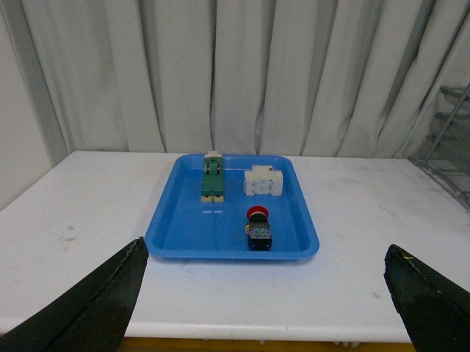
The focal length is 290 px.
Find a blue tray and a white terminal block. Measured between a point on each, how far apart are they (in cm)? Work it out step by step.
Blue tray: at (189, 227), depth ~ 50.8 cm
White terminal block: at (263, 180), depth ~ 57.9 cm
Offset across the image ~ 15.7 cm
Depth offset = 57.9 - 50.8 = 7.1 cm
Distance = sqrt(offset across the image**2 + depth offset**2) = sqrt(15.7**2 + 7.1**2) = 17.2 cm
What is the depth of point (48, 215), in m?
0.530
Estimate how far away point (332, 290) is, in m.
0.400
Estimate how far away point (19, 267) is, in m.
0.425
